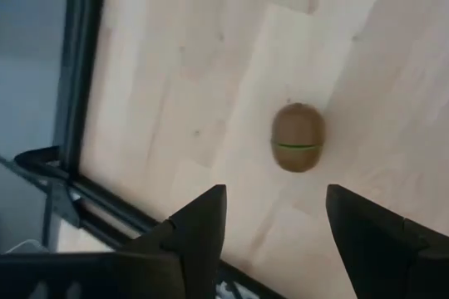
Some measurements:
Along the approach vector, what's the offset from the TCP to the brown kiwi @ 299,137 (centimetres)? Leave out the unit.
13.4
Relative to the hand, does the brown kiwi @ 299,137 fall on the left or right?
right
